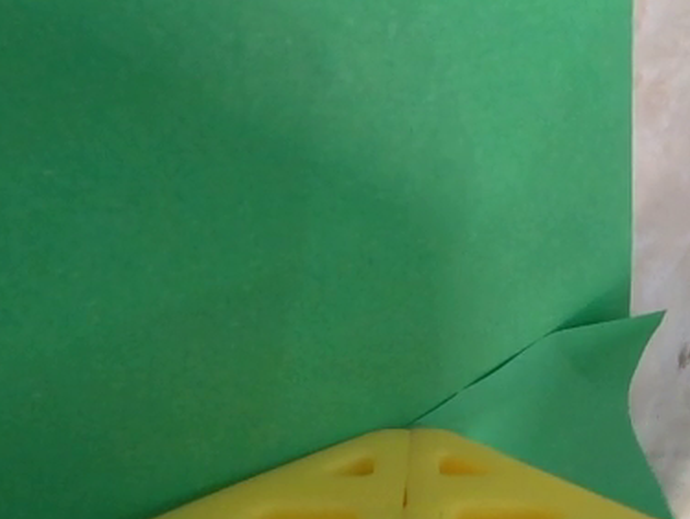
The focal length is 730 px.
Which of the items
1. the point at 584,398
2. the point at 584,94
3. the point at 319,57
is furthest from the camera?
the point at 584,398

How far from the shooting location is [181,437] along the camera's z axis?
0.07m

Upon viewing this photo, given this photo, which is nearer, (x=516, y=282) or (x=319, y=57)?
(x=319, y=57)

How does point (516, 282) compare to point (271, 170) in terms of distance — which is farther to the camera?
point (516, 282)

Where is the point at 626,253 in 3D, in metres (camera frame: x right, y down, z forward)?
(0.043, -0.001, 0.108)

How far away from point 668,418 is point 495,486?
0.291ft

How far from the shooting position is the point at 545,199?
9.2cm

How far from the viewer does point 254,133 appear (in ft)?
0.21

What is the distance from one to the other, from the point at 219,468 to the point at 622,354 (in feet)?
0.22

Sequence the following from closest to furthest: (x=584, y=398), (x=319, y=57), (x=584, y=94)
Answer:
1. (x=319, y=57)
2. (x=584, y=94)
3. (x=584, y=398)

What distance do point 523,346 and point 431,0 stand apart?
5.1cm

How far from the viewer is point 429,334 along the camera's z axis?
0.09m

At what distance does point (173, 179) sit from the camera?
6.2 cm

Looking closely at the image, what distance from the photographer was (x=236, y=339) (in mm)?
71

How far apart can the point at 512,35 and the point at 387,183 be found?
2.2cm

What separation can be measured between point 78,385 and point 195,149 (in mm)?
22

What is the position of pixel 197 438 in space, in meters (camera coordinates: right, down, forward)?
(-0.014, 0.017, 0.073)

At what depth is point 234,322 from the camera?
2.78 inches

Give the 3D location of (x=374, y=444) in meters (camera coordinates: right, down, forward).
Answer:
(0.004, 0.021, 0.086)

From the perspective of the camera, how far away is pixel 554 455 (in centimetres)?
11.0

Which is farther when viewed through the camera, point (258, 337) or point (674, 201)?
point (674, 201)

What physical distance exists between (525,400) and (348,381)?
0.03 metres

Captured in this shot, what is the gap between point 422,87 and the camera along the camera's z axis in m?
0.07
